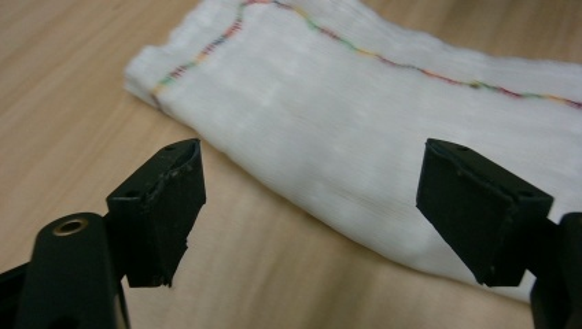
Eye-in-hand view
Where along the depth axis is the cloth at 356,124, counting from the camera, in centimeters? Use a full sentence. In this image, the depth of the cloth at 356,124 is roughly 16.6 cm.
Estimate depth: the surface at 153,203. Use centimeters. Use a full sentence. From where the picture was taken, the surface at 153,203 is about 7.0 cm away.
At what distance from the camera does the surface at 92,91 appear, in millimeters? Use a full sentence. Along the camera's viewing axis, the surface at 92,91 is 196 mm out.
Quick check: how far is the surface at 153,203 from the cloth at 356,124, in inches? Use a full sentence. The Euclidean distance from the surface at 153,203 to the cloth at 356,124 measures 4.8 in.
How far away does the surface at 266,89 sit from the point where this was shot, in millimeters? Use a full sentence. The surface at 266,89 appears at a camera distance of 181 mm.
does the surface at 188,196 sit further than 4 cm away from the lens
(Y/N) Y
